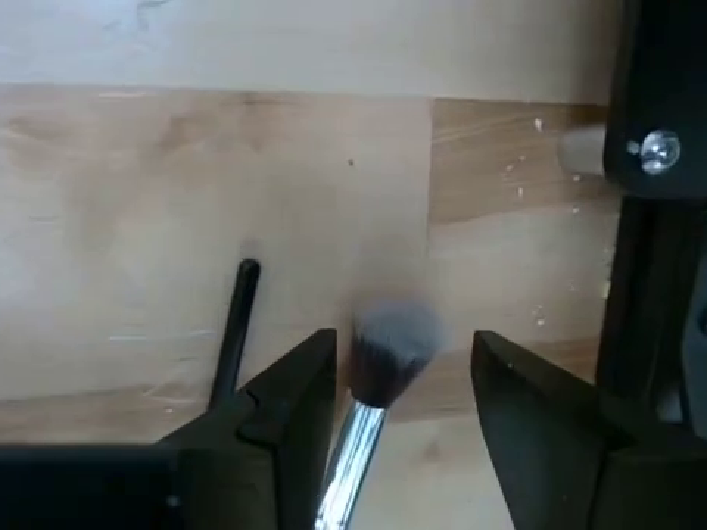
The point at 361,493 is at a depth of 14 cm.
Straight-line distance, the point at 427,420 to the point at 591,178: 8 cm.
The point at 617,412 sits 7 cm from the camera.
The range from the camera to the point at 591,178 is 13 cm.
The point at 445,193 lies at roughly 12 cm from the camera.
From the camera's viewpoint, the closer of the point at 427,420 and the point at 371,103 is the point at 371,103.
The point at 463,256 is at a depth of 12 cm.
